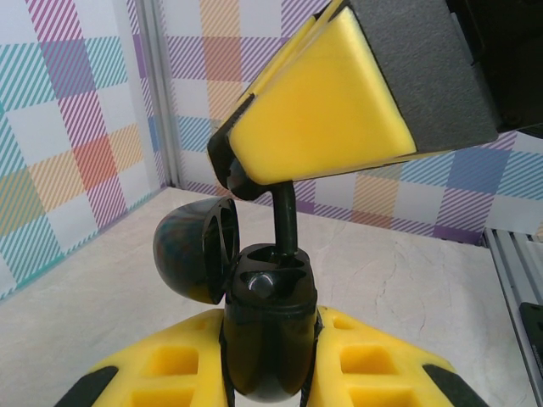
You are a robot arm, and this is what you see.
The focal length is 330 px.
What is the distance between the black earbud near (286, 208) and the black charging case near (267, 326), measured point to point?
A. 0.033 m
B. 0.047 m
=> A.
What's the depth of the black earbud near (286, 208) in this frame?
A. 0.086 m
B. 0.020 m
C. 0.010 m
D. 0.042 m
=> A.
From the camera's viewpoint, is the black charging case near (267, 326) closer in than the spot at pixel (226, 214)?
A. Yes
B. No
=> A.
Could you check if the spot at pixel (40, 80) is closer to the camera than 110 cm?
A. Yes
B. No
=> A.
